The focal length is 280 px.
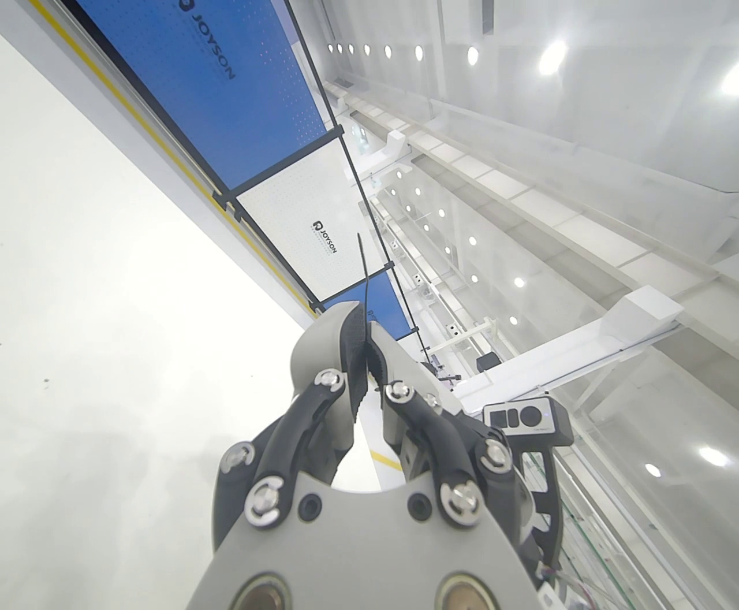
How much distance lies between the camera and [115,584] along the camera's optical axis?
136 mm

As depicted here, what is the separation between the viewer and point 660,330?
9.328ft

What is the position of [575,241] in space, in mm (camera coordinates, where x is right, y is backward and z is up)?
(3332, -4060, 1286)

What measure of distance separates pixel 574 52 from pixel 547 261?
3006 millimetres

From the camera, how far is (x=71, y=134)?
25.2 cm

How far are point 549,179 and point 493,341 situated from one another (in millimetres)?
3426

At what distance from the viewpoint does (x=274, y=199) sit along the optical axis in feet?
6.894

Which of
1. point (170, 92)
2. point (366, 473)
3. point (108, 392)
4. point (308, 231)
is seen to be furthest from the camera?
point (308, 231)

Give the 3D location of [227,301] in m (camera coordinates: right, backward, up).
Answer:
(-0.202, -0.383, 0.030)

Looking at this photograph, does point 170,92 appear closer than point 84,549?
No

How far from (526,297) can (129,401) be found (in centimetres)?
650.2

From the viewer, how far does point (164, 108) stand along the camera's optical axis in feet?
5.346

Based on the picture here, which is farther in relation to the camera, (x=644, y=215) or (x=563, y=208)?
(x=563, y=208)

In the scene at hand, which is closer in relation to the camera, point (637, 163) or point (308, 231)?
point (308, 231)

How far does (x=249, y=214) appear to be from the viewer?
7.053ft

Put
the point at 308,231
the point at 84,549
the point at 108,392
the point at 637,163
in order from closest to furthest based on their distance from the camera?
1. the point at 84,549
2. the point at 108,392
3. the point at 308,231
4. the point at 637,163

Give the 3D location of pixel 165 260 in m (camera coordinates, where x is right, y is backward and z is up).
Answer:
(-0.232, -0.301, 0.072)

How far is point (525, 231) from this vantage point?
207.06 inches

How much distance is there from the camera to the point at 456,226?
22.588 ft

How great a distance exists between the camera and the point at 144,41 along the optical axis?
1397mm

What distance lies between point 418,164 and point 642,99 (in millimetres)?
5354

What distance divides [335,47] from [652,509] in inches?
548.04

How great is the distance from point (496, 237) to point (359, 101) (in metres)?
6.611
